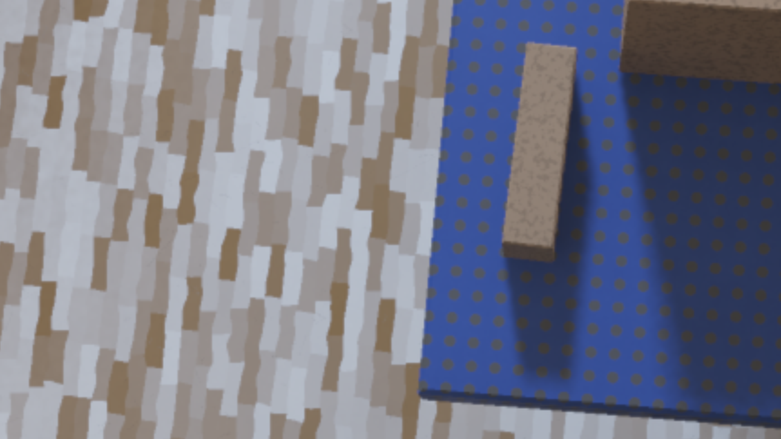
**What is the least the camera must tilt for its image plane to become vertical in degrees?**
78

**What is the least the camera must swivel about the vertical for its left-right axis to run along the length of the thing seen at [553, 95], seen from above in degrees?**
82

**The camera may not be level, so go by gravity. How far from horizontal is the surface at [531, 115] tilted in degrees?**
0

